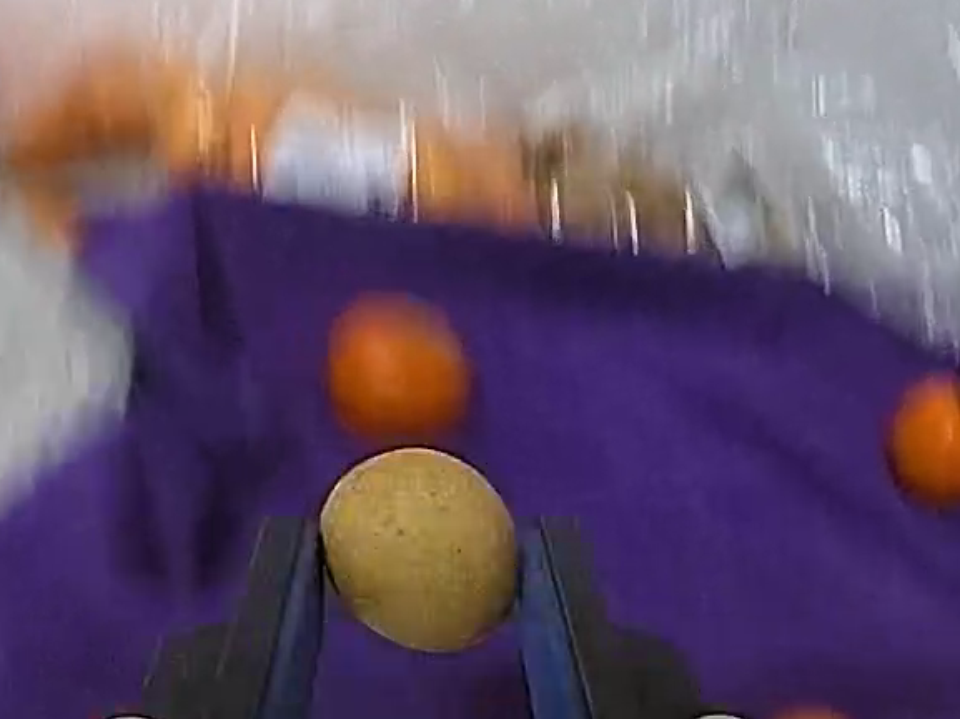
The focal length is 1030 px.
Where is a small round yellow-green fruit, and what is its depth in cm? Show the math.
Pixel: (420, 540)
Endpoints: (364, 461), (481, 637)
Size in pixels = sqrt((481 - 364)^2 + (637 - 461)^2) = 211 px
True size ≈ 2.5 cm
Depth = focal length * true size / size in pixels = 1030 * 2.5 / 211 = 12.2 cm
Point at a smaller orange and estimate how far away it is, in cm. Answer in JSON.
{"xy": [947, 450], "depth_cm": 32.2}
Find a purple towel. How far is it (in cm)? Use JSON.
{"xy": [697, 411], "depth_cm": 35.6}
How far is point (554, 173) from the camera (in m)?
0.461
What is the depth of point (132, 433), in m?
0.237
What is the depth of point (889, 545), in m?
0.306
